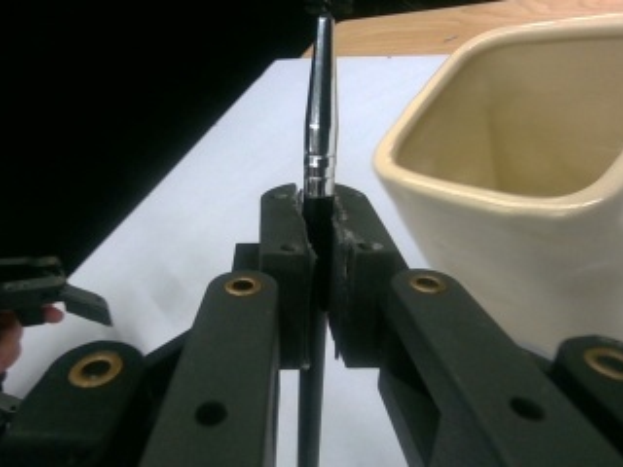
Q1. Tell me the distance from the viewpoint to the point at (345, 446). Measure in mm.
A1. Looks like 211 mm.

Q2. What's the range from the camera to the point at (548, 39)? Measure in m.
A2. The point at (548, 39) sits about 0.157 m away.

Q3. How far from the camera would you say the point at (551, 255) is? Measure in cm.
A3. Maybe 12.7 cm.

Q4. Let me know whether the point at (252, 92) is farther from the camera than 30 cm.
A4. Yes

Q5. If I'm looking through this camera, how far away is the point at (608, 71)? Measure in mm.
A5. It's 151 mm away.

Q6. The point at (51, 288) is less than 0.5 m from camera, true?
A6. Yes

